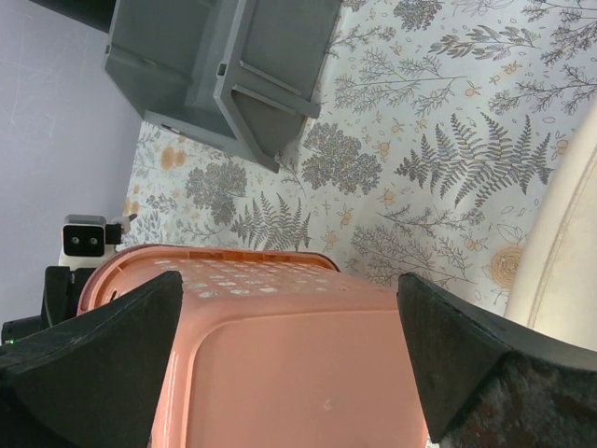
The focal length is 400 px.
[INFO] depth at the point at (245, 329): 8.7 in
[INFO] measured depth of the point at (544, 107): 15.4 in
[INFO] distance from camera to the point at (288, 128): 21.3 in
